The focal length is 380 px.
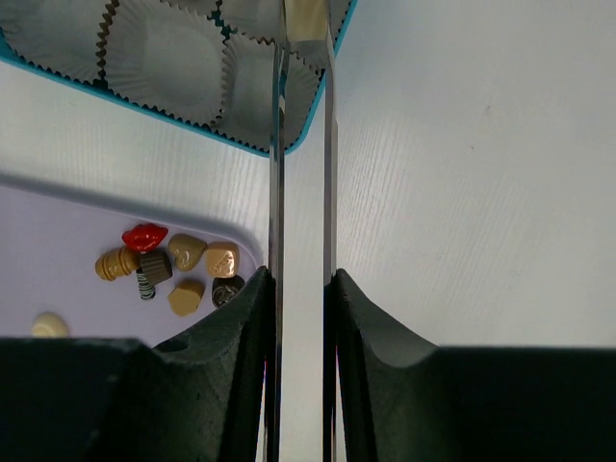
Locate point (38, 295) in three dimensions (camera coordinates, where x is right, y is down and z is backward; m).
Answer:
(-0.217, 0.052, -0.299)

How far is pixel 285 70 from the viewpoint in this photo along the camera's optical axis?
0.734ft

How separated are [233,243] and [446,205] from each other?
170mm

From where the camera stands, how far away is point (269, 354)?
121 millimetres

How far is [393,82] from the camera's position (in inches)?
10.25

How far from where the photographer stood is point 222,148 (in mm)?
269

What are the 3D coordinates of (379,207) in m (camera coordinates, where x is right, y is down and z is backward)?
(0.055, -0.018, -0.294)

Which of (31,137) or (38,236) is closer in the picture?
(31,137)

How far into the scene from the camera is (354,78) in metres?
0.26

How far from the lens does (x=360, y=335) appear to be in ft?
0.27

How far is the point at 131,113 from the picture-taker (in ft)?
0.84

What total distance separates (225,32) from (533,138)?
0.23m

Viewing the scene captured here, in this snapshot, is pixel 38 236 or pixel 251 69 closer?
pixel 251 69

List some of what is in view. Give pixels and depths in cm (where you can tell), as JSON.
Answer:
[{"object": "paper cup", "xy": [255, 87], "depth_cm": 25.3}, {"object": "tan chocolate", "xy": [309, 16]}]

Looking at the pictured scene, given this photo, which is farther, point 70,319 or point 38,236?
point 70,319

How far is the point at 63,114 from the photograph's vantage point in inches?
9.96

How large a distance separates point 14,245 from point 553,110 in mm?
415

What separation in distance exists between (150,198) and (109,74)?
0.09m
